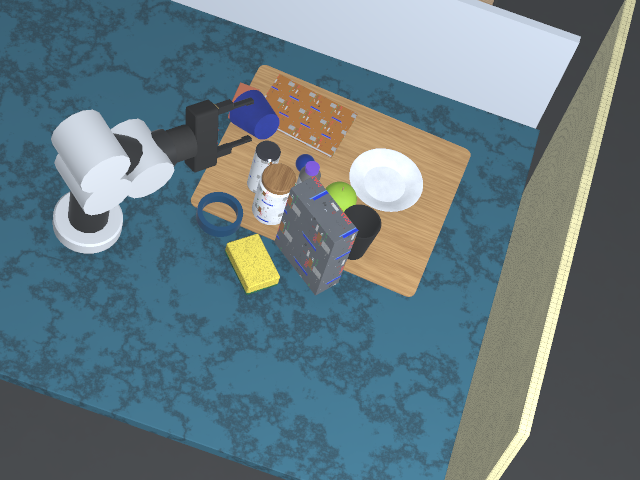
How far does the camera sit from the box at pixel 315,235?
It's 11 feet away.

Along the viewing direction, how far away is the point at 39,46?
12 feet or so.

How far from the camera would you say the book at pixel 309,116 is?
12 feet from the camera.

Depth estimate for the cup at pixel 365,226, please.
Depth: 11 feet.

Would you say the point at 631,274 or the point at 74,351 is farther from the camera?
Looks like the point at 631,274.

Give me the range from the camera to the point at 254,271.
11 feet.

